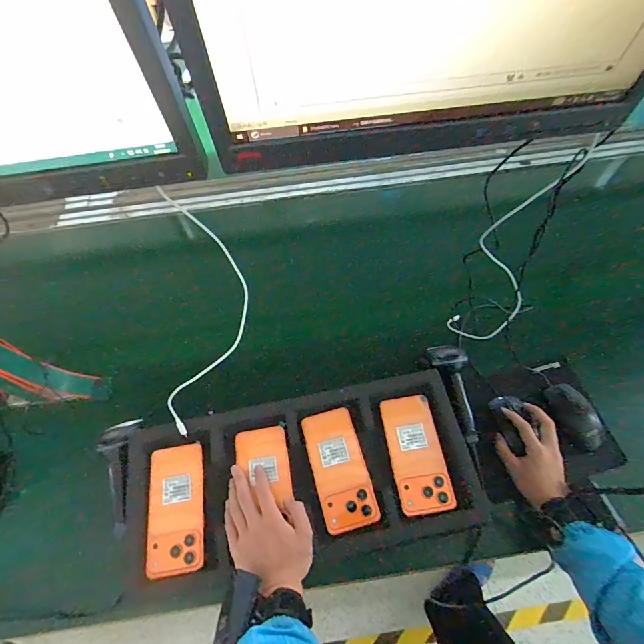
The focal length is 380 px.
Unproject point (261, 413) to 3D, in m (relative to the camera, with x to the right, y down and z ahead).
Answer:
(-0.093, 0.142, 0.580)

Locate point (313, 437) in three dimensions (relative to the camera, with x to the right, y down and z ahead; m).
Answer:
(-0.014, 0.174, 0.563)

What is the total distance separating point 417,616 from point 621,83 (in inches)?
52.12

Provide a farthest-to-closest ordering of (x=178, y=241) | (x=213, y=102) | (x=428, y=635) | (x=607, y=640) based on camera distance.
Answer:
(x=428, y=635)
(x=178, y=241)
(x=607, y=640)
(x=213, y=102)

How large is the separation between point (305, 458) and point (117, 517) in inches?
11.30

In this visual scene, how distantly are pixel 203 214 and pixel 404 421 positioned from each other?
25.42 inches

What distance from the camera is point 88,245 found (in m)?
0.653

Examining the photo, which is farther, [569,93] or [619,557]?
[619,557]

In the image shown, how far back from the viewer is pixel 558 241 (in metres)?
0.546

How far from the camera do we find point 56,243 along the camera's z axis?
63.6 centimetres

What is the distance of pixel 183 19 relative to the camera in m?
0.235

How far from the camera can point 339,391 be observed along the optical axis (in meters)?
0.590

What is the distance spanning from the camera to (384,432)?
1.849 ft

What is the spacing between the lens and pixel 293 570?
455mm

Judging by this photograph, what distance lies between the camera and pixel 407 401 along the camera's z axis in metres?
0.572

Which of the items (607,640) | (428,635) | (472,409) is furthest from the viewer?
(428,635)

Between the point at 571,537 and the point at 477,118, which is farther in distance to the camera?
the point at 571,537

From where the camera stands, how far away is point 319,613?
1.093 m

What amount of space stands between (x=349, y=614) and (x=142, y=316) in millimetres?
1041

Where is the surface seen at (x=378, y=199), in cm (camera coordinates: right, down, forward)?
(12.4, -27.1, 82.6)

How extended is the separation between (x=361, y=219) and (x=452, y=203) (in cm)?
21.8

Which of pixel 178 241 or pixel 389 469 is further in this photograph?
pixel 178 241

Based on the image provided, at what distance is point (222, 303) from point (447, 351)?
0.426 m
